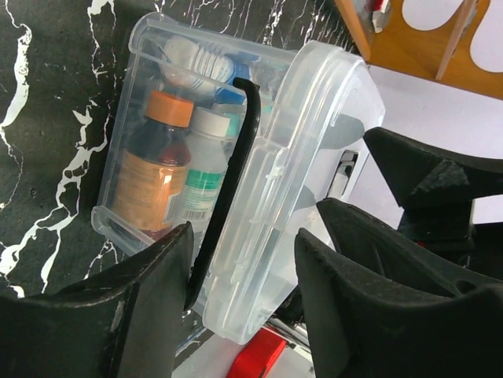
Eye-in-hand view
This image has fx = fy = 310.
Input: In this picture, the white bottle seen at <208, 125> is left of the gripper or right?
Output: Left
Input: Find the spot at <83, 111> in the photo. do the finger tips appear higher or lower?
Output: Lower
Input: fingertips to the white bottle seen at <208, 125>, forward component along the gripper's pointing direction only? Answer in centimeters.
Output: About 9cm
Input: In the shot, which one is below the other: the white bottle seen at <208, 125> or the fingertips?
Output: The fingertips
